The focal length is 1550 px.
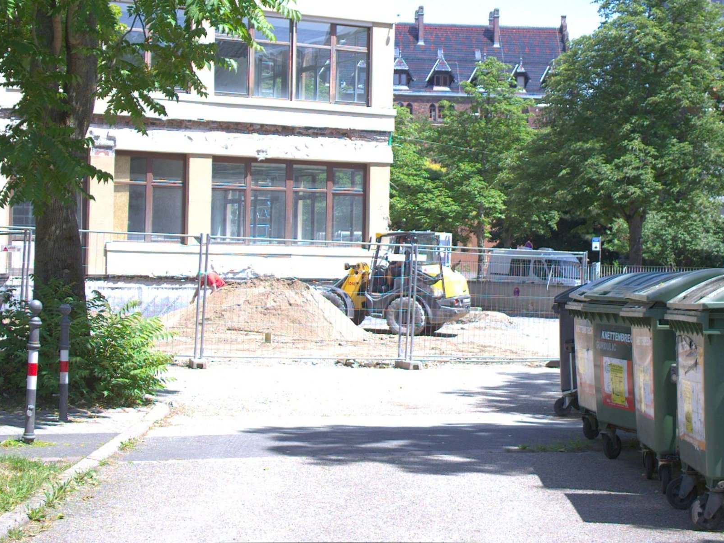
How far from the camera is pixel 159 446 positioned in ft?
40.7

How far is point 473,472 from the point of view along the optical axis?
11329 millimetres

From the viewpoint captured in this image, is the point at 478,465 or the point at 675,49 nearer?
the point at 478,465

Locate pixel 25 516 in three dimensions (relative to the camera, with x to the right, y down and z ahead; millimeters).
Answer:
(-1837, 1328, 8442)

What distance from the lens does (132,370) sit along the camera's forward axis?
15.0 m

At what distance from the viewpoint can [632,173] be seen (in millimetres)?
53413

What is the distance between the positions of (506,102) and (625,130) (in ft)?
32.9

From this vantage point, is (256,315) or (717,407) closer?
(717,407)

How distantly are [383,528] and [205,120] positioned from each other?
36.0 metres

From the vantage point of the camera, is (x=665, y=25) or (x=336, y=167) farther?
(x=665, y=25)

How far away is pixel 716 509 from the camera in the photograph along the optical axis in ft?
28.2

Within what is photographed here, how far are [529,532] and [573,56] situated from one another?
50094mm

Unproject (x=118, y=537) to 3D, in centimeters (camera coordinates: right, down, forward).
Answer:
(-127, 138, 808)

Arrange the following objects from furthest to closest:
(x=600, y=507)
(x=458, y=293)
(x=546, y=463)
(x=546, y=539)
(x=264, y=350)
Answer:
(x=458, y=293), (x=264, y=350), (x=546, y=463), (x=600, y=507), (x=546, y=539)

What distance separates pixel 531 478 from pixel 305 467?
1651 millimetres

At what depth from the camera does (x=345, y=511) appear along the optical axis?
30.2 feet

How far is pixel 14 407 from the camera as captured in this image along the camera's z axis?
14.4 metres

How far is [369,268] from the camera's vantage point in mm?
37625

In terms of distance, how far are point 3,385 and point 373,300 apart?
2358 centimetres

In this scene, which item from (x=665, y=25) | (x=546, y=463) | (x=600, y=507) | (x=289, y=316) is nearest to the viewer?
(x=600, y=507)

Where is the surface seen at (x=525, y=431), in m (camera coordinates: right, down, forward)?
(1.53, 1.50, 14.60)

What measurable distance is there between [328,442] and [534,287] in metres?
43.7

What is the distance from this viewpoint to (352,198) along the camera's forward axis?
152ft
